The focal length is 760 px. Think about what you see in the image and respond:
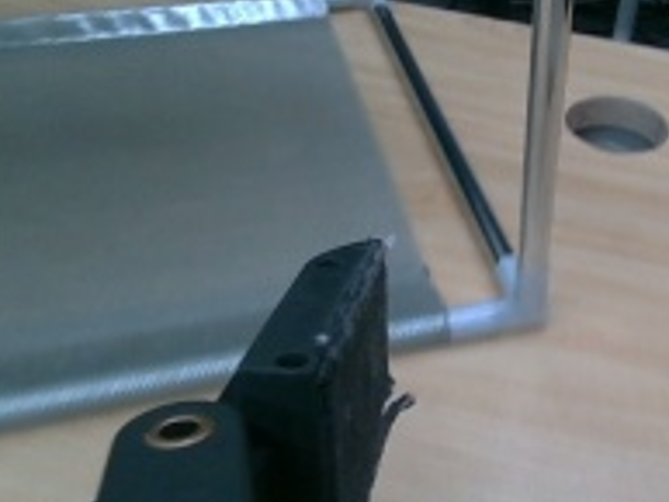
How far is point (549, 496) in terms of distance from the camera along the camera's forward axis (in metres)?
0.20

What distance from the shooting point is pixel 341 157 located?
13.20 inches

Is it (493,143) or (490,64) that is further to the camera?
(490,64)

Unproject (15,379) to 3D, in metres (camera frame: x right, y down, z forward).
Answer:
(-0.096, 0.040, 0.257)

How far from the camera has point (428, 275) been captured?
0.28 metres

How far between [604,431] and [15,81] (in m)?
0.32

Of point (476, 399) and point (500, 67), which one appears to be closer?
point (476, 399)

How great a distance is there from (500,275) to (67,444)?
0.15 metres

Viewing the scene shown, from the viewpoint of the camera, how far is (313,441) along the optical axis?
75mm

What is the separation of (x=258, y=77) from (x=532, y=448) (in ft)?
0.80

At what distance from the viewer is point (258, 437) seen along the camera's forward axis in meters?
0.08

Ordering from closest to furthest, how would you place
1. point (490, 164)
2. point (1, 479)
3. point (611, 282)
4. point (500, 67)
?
point (1, 479) → point (611, 282) → point (490, 164) → point (500, 67)

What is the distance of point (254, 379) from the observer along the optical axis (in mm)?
76

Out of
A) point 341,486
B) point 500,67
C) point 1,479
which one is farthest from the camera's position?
point 500,67

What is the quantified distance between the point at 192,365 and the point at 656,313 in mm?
159

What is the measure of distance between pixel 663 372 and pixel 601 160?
0.396 ft

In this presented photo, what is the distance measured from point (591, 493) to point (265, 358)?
15.9cm

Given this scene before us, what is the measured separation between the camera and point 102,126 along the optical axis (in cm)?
36.5

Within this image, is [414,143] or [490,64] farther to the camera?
[490,64]

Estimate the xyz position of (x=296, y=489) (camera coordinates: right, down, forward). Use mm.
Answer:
(-3, 24, 76)

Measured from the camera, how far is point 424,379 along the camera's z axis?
24.1cm

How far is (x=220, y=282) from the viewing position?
28.3 cm

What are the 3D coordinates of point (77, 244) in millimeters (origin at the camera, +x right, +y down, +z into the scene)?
(-92, -2, 304)
